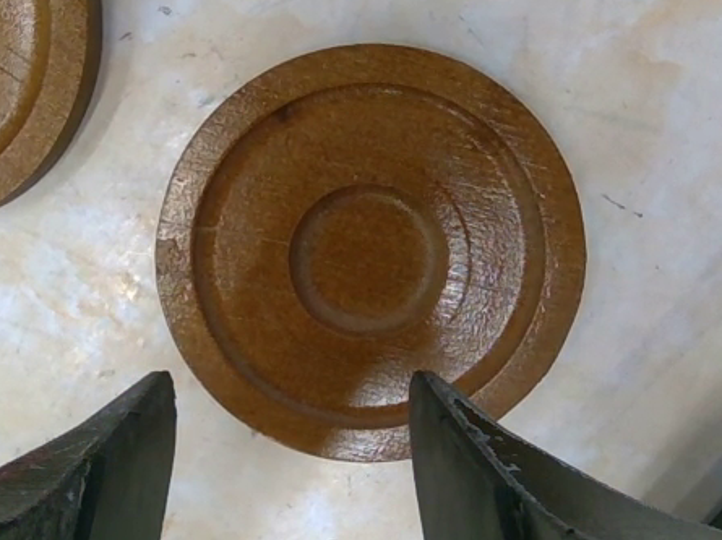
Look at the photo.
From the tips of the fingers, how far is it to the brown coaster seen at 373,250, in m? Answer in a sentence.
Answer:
Measured at the fingertips, my distance to the brown coaster seen at 373,250 is 0.052 m.
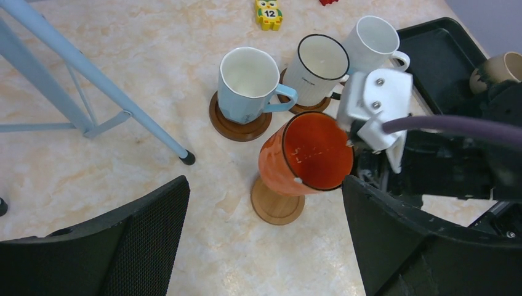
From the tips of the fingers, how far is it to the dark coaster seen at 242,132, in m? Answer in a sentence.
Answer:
Measured at the fingertips, my distance to the dark coaster seen at 242,132 is 0.304 m.
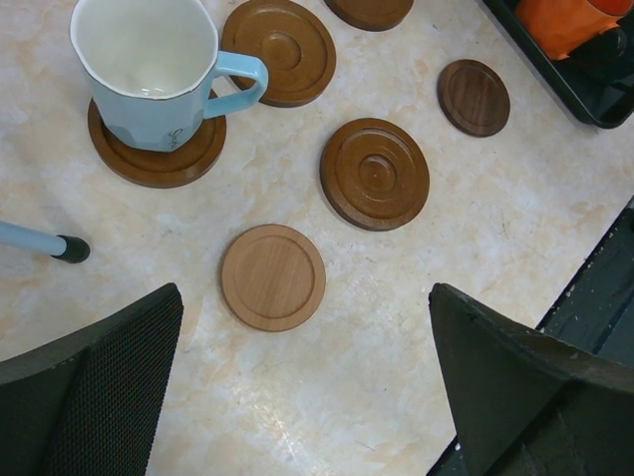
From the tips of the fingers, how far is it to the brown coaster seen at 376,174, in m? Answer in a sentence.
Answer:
Measured at the fingertips, my distance to the brown coaster seen at 376,174 is 0.282 m.
